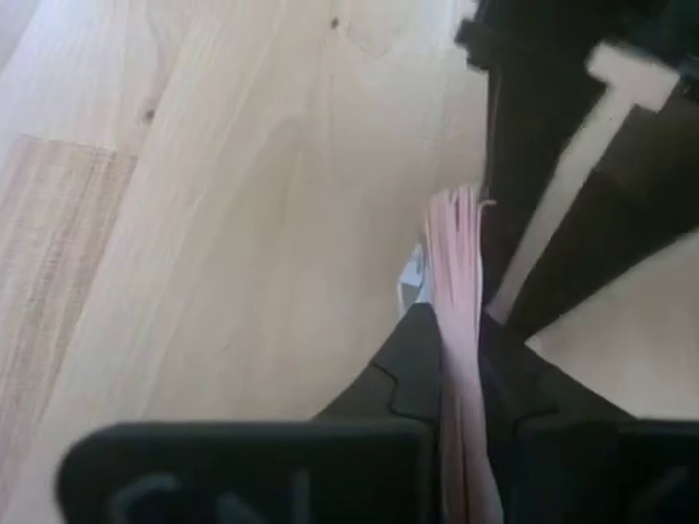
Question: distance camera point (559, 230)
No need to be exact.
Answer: ~0.13 m

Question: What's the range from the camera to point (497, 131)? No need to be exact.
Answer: ~0.11 m

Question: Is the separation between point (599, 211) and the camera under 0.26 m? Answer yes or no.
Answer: yes

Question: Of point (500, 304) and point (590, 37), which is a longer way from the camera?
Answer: point (500, 304)

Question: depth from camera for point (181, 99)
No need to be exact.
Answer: ~0.17 m

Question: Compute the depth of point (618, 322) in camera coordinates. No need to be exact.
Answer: ~0.15 m

